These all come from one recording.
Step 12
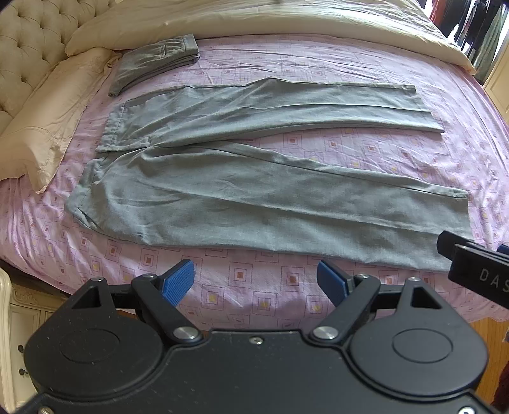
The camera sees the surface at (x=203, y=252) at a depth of 0.36 m.
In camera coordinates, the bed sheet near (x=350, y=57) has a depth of 0.58 m.
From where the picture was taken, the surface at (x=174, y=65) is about 0.60 m away.
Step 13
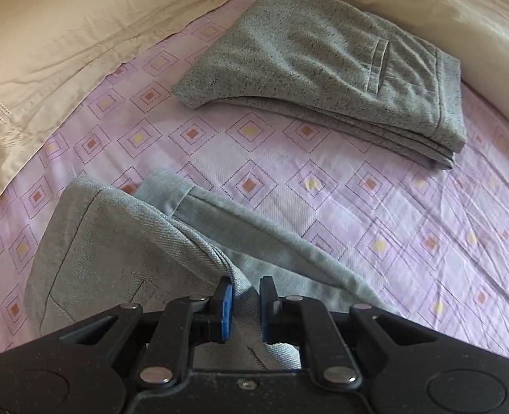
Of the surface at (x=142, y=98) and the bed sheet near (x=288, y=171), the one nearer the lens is the bed sheet near (x=288, y=171).
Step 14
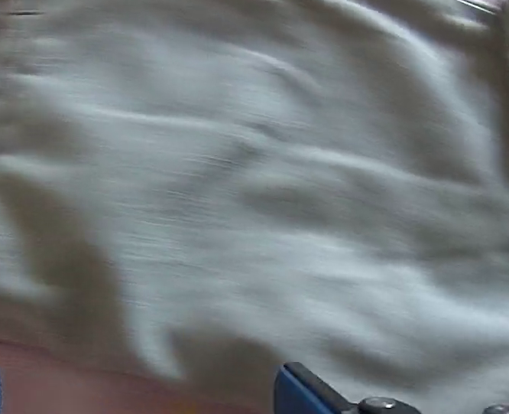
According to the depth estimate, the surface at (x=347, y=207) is 0.21 m from the camera.
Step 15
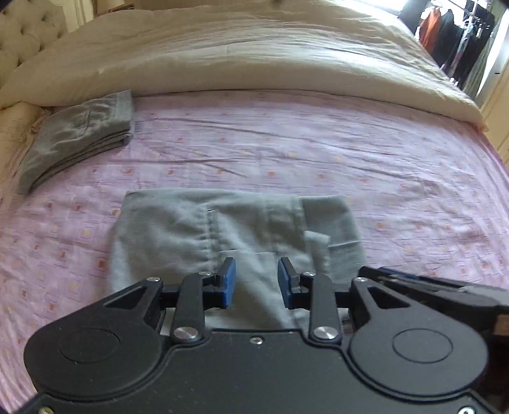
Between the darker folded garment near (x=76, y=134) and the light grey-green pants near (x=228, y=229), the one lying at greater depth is the darker folded garment.
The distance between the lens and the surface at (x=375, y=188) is 0.37 m.
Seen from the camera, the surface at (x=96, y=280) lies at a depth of 0.26 m.
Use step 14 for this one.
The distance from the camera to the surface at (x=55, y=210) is 0.19 m.
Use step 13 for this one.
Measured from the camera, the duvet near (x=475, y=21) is 0.30 m away.
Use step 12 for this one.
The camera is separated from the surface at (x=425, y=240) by 0.33 m.
